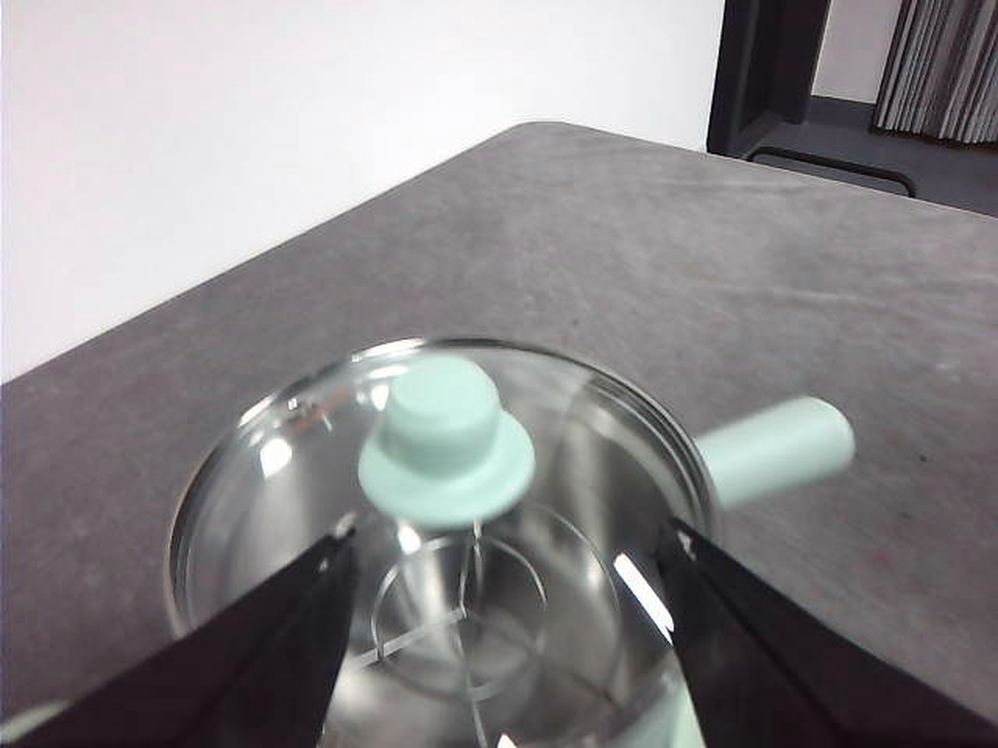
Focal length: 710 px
Based on the image, is the mint-green knob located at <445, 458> less than 8 centimeters across?
Yes.
In camera terms, the target is the lid located at <507, 494>: what left/right, up/down and forward/back move should the mint-green knob located at <445, 458> make to get there?
Right: 1.6 centimeters, down: 1.0 centimeters, forward: 0.4 centimeters.
